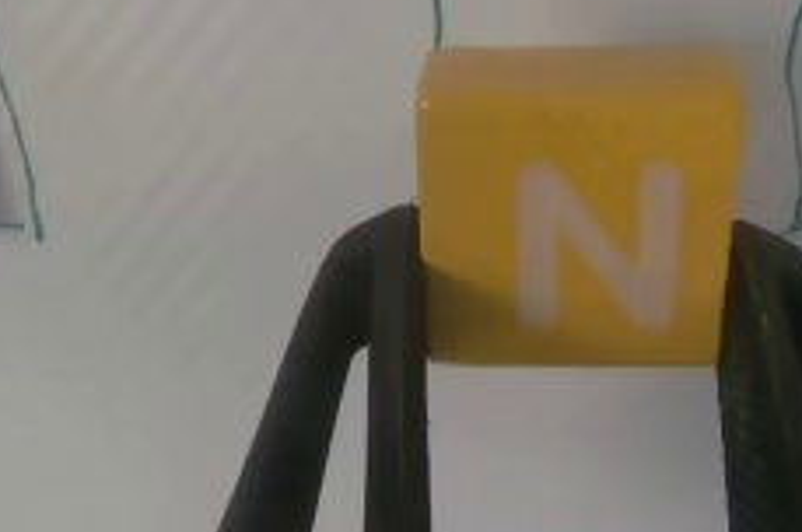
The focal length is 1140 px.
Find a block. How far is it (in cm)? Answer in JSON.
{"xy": [576, 138], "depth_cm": 11.0}
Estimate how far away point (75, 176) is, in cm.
16.4
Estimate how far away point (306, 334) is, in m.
0.11
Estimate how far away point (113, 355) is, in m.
0.18
